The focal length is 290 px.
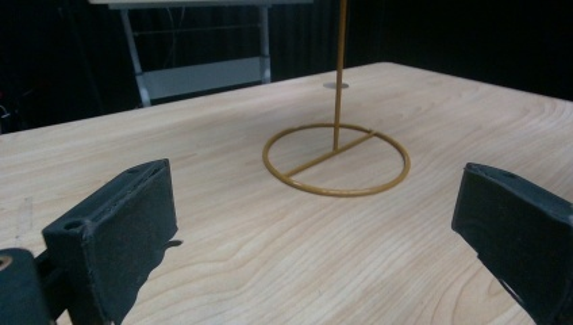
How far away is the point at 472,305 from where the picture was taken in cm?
17.2

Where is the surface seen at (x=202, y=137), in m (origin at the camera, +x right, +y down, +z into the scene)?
(-0.107, -0.032, 0.373)

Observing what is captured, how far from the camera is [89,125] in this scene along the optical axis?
41.1 cm

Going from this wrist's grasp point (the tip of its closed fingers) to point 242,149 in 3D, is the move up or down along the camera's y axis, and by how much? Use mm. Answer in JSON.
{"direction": "up", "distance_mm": 23}

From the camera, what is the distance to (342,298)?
177 mm

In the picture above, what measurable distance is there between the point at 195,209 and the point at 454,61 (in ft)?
4.372

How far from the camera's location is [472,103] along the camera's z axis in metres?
0.479

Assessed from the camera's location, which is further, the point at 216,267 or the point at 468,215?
the point at 216,267

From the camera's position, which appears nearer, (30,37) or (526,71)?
(526,71)

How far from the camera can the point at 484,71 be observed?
3.701ft

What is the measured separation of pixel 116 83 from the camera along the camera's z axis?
154.4cm

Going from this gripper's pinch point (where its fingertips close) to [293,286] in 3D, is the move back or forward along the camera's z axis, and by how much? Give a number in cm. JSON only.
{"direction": "forward", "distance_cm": 7.1}

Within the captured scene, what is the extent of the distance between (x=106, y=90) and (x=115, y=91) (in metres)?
0.045

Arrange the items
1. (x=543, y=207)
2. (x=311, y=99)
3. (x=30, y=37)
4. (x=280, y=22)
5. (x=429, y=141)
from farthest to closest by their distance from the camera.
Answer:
(x=280, y=22), (x=30, y=37), (x=311, y=99), (x=429, y=141), (x=543, y=207)

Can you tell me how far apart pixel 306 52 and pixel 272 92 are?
2121 mm

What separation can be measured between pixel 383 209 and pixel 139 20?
1743mm

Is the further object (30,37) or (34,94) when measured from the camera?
(34,94)

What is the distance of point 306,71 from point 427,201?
2473 mm

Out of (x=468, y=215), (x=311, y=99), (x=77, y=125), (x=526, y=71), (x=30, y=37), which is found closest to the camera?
(x=468, y=215)

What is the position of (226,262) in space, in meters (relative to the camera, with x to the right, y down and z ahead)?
(-0.041, 0.068, 0.202)

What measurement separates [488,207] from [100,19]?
1.749 meters

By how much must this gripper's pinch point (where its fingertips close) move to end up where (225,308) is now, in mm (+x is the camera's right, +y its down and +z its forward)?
(-46, 78, 59)

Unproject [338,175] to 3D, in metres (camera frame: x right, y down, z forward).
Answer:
(0.052, 0.012, 0.293)

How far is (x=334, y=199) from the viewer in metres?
0.261

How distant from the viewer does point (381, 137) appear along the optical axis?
0.365 m

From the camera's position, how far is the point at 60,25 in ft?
4.125

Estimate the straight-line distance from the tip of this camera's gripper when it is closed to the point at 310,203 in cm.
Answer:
14.6
